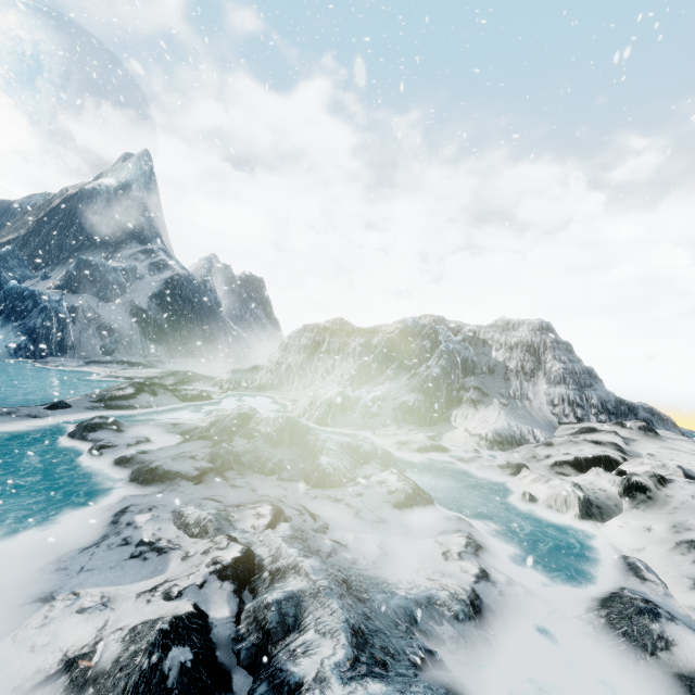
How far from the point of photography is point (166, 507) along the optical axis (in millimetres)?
5723

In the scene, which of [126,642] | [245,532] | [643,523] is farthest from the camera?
[643,523]

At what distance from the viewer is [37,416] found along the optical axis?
10.7 m

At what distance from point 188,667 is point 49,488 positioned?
20.6 feet

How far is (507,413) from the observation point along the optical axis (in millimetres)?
14742

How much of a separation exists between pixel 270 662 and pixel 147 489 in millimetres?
4697

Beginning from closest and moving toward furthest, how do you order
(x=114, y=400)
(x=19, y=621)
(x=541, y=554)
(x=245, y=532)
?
1. (x=19, y=621)
2. (x=245, y=532)
3. (x=541, y=554)
4. (x=114, y=400)

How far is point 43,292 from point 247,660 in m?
39.3

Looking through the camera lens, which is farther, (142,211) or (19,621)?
(142,211)

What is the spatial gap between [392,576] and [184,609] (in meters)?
2.67

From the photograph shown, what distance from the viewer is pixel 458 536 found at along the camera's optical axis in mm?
5738

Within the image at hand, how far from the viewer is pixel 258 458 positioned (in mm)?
7902

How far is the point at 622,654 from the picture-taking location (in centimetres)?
383

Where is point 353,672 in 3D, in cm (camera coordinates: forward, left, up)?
(287, -5, -269)

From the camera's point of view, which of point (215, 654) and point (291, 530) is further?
point (291, 530)

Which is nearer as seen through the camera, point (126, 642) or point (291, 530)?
point (126, 642)

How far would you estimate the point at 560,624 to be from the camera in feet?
14.0

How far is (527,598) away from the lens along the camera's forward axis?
4.59 metres

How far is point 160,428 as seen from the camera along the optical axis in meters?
10.8

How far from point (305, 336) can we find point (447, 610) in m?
20.6

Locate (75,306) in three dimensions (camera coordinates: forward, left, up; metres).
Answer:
(33.31, 26.08, 3.90)

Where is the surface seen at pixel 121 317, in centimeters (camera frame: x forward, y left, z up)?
(3541, 2307, 304)

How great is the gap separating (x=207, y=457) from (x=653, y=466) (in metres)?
10.1
